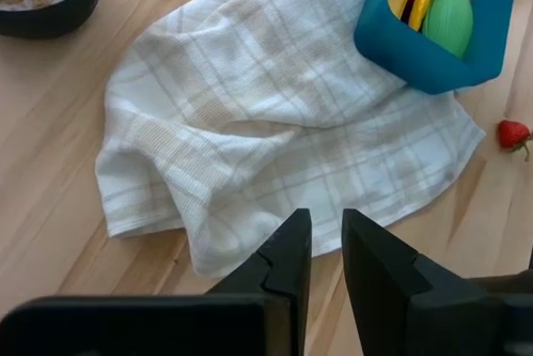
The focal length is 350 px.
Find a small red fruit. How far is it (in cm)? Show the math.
Location: (515, 135)
Edge pixels: (509, 150), (522, 124)
Size in pixels = sqrt((522 - 509)^2 + (150 - 124)^2) = 29 px
Physical size ≈ 3.2 cm
Distance = focal length * physical size / size in pixels = 350 * 3.2 / 29 = 38.6 cm
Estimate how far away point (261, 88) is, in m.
0.270
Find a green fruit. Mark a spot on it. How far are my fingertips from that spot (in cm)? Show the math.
Where the fingertips would meet: pixel (332, 227), depth ≈ 11.0 cm
Green fruit: pixel (449, 24), depth ≈ 32.7 cm
Forward = object depth - fingertip depth = 32.7 - 11.0 = 21.7 cm
Right of the fingertips ≈ 13.2 cm
Down from the fingertips ≈ -15.5 cm
Straight-line distance = sqrt(forward^2 + right^2 + down^2) = sqrt(21.7^2 + 13.2^2 + (-15.5)^2) = 29.8 cm
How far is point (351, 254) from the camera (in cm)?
9.2
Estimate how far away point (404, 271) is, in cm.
6.7
